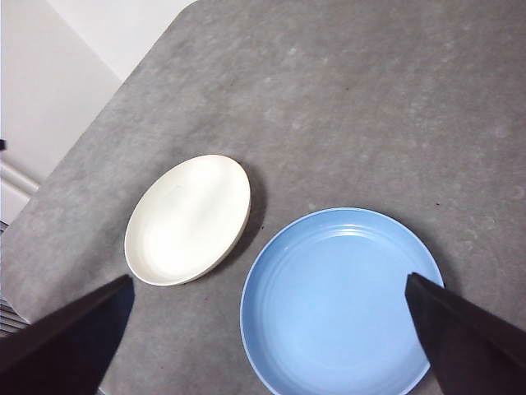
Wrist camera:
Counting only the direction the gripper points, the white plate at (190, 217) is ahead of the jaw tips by 37.7 cm.
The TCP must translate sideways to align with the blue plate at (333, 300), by 6.4 cm to the right.
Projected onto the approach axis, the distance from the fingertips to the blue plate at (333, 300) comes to 20.7 cm.
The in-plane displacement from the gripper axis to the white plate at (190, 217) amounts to 11.3 cm to the left and 14.7 cm down.
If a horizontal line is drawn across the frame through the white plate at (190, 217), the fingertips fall below it.
